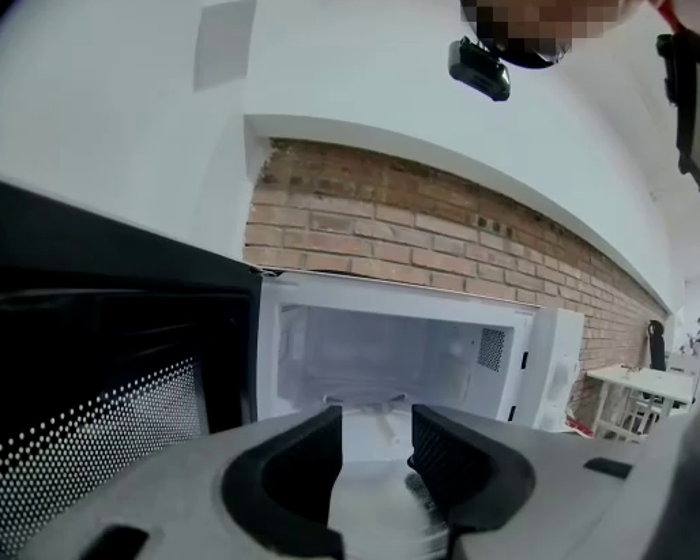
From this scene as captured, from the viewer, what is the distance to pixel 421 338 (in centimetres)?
46.3

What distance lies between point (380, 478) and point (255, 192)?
0.697 metres

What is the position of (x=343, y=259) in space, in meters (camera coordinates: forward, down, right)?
(0.567, -0.056, -0.017)

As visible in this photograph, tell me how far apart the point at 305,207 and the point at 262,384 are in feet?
1.638

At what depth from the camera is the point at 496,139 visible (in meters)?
0.465

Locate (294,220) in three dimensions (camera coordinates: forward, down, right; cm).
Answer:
(56.7, -16.8, -15.4)

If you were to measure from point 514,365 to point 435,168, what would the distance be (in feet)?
2.133

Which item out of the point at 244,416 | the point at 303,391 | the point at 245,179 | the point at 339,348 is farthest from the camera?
the point at 245,179

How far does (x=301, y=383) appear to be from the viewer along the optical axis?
376 millimetres

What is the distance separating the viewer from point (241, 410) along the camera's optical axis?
0.456 ft

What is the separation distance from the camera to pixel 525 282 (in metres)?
0.614

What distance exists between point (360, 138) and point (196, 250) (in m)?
0.562

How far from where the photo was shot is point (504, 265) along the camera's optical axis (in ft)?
2.005

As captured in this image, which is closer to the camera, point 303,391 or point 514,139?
point 303,391

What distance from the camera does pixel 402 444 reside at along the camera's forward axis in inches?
8.51

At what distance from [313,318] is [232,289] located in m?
0.326

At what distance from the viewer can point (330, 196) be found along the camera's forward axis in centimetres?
58.1

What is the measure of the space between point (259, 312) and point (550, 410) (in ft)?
1.222

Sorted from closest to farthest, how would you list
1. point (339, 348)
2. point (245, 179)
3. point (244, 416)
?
point (244, 416) < point (339, 348) < point (245, 179)

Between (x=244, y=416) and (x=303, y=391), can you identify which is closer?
(x=244, y=416)

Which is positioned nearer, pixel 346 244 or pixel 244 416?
pixel 244 416

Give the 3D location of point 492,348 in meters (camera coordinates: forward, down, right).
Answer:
(0.234, 0.092, 0.198)

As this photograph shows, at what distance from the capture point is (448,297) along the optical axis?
197 mm
